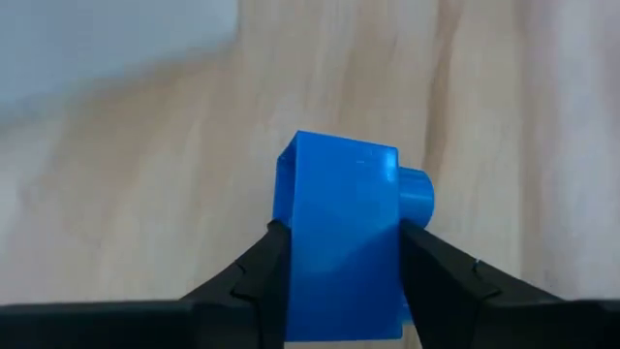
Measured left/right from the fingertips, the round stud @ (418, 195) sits 2.8 centimetres to the right.
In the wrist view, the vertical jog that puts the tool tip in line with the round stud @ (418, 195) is 1.1 centimetres up.
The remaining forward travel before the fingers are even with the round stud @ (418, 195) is 0.8 centimetres.
